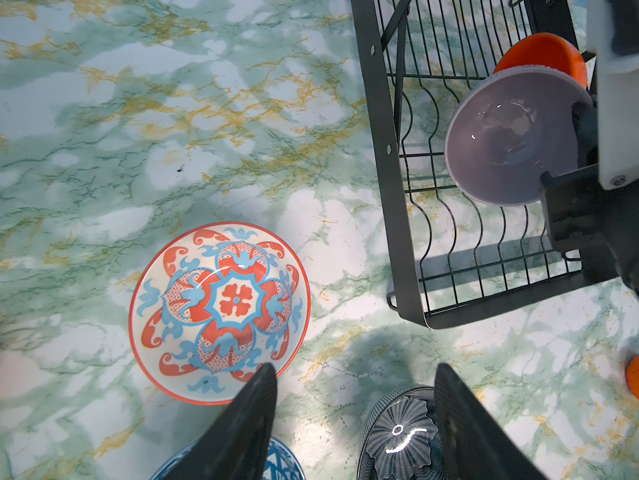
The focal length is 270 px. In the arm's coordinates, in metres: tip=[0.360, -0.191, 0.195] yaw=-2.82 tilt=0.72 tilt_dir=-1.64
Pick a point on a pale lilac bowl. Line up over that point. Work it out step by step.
Pale lilac bowl: pixel (502, 137)
Spot straight below the gripper: (299, 322)
Gap right in the image ≈ 0.187 m
Gap up in the image ≈ 0.161 m
Image right, in the arm's axes = (cos(yaw), sin(yaw)) = (cos(-2.82), sin(-2.82)) = (-0.949, -0.316)
Image up, in the arm's axes = (-sin(yaw), cos(yaw)) = (0.316, -0.949)
Move = gap right × image right + gap up × image up = 0.187 × (-0.949, -0.316) + 0.161 × (0.316, -0.949) = (-0.127, -0.212) m
New position = tip + move = (0.360, -0.191) + (-0.127, -0.212) = (0.233, -0.403) m
Length of the move = √((-0.127)² + (-0.212)²) = 0.247 m
Lined up before the move (within 0.02 m)? 0.247 ≥ 0.02, so no
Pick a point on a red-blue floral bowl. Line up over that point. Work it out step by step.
Red-blue floral bowl: pixel (220, 307)
Spot straight below the gripper: (299, 322)
Gap right in the image ≈ -0.065 m
Gap up in the image ≈ 0.009 m
Image right, in the arm's axes = (cos(yaw), sin(yaw)) = (cos(-2.82), sin(-2.82)) = (-0.949, -0.316)
Image up, in the arm's axes = (-sin(yaw), cos(yaw)) = (0.316, -0.949)
Move = gap right × image right + gap up × image up = -0.065 × (-0.949, -0.316) + 0.009 × (0.316, -0.949) = (0.065, 0.012) m
New position = tip + move = (0.360, -0.191) + (0.065, 0.012) = (0.425, -0.179) m
Length of the move = √(0.065² + 0.012²) = 0.066 m
Lined up before the move (within 0.02 m)? 0.066 ≥ 0.02, so no
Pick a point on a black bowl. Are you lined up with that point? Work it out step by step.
Black bowl: pixel (400, 432)
Spot straight below the gripper: (299, 322)
Gap right in the image ≈ 0.110 m
Gap up in the image ≈ -0.109 m
Image right, in the arm's axes = (cos(yaw), sin(yaw)) = (cos(-2.82), sin(-2.82)) = (-0.949, -0.316)
Image up, in the arm's axes = (-sin(yaw), cos(yaw)) = (0.316, -0.949)
Move = gap right × image right + gap up × image up = 0.110 × (-0.949, -0.316) + (-0.109) × (0.316, -0.949) = (-0.139, 0.069) m
New position = tip + move = (0.360, -0.191) + (-0.139, 0.069) = (0.221, -0.122) m
Length of the move = √((-0.139)² + 0.069²) = 0.155 m
Lined up (within 0.02 m)? 0.155 ≥ 0.02, so no
